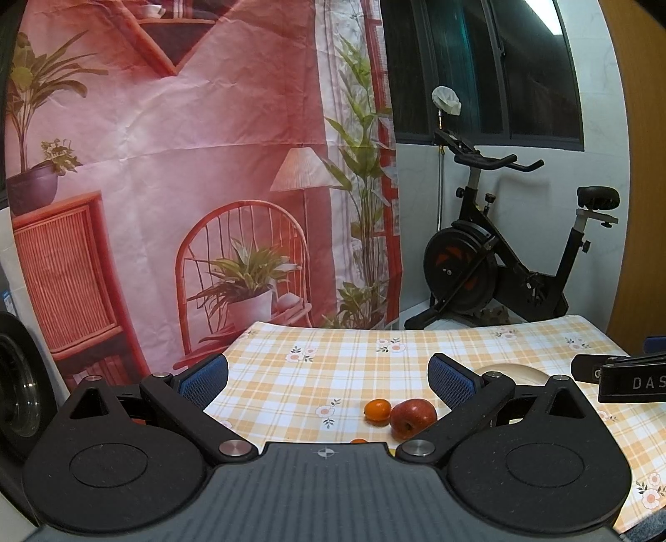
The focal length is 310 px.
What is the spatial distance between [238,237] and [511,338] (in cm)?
68.3

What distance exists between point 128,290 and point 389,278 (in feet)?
3.111

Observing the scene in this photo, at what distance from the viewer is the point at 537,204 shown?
1.290 metres

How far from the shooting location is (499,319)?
1.492 meters

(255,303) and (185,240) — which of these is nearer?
(185,240)

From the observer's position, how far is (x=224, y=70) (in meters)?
0.598

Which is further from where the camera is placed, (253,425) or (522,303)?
(522,303)

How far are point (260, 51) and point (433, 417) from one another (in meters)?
0.895

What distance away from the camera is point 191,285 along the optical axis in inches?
26.61

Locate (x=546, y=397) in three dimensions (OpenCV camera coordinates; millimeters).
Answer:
(63, 33, 68)

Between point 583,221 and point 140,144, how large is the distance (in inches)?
57.87

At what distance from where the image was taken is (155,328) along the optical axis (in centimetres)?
62.6

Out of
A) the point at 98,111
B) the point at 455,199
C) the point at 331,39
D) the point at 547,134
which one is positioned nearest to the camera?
the point at 98,111

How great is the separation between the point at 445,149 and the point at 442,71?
1.918ft

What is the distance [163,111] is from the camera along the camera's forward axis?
0.530 m

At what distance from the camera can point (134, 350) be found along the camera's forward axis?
0.589 m

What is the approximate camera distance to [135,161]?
0.519 meters

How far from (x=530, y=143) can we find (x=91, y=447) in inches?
72.09

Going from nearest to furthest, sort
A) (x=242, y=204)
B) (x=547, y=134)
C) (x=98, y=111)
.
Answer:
(x=98, y=111)
(x=242, y=204)
(x=547, y=134)

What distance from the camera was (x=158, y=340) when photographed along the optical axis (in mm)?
635

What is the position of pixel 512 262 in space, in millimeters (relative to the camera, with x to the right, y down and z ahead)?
(852, -92, 1241)

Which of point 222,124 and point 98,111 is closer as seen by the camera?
point 98,111

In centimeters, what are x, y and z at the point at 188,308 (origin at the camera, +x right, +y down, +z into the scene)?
(-32.3, 6.1, 68.2)
